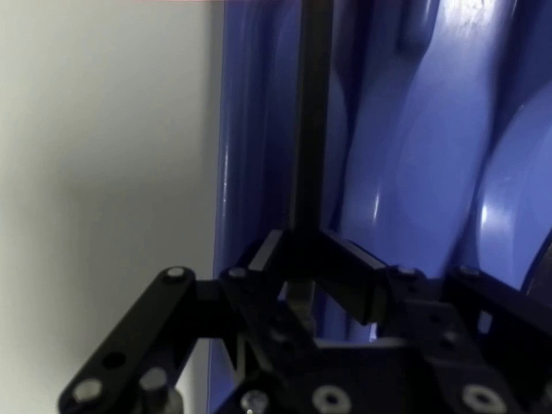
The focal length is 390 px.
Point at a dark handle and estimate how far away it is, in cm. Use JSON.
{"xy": [313, 115], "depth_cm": 14.7}
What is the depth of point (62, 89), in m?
0.215
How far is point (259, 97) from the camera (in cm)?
19.5
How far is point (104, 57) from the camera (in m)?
0.207
